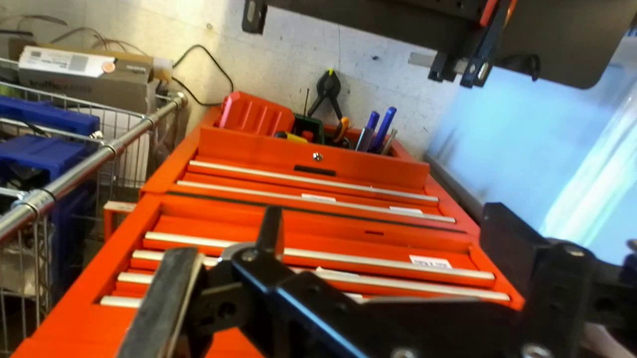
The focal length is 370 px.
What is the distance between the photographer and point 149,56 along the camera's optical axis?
39.96 inches

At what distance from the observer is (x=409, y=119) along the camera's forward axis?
1168 millimetres

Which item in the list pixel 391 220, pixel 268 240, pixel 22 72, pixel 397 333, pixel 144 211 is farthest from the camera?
pixel 22 72

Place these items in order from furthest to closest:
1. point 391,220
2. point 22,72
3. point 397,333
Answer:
point 22,72 → point 391,220 → point 397,333

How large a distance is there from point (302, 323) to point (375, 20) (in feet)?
1.265

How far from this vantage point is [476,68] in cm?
39.1

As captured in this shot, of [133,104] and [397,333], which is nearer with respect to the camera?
[397,333]

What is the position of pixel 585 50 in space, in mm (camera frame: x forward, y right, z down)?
(416, 302, -148)

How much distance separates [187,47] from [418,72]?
0.691m

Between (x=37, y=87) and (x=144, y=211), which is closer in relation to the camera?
(x=144, y=211)

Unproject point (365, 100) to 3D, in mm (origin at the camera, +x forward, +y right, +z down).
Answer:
(1143, 141, -252)

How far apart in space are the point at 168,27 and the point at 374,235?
2.804ft

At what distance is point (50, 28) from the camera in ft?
3.399

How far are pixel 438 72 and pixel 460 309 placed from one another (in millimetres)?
421

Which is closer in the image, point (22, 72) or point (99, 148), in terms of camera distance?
point (99, 148)

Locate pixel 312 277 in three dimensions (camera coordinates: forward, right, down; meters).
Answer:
(0.096, -0.002, 0.026)

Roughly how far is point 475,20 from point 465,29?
1.5 centimetres

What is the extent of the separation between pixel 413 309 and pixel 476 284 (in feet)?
1.819

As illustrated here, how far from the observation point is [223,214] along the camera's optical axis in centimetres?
59.6

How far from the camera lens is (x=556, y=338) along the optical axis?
0.238 feet

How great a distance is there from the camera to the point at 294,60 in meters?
1.090

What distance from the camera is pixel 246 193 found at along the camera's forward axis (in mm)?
662

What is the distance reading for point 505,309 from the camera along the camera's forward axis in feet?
0.310
